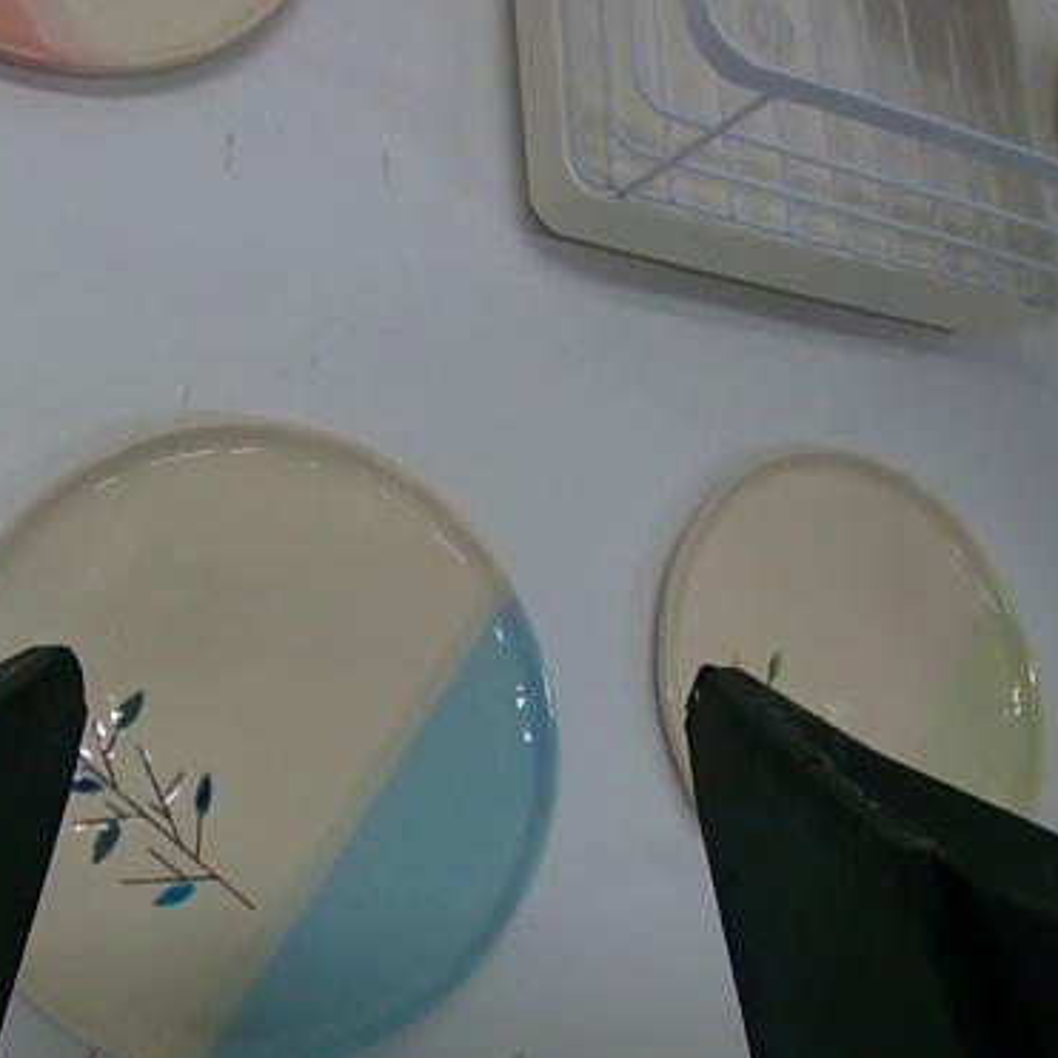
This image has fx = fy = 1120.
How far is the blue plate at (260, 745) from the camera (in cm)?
35.8
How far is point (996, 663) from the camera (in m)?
0.509
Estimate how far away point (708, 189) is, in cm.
46.3
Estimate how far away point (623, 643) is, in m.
0.433
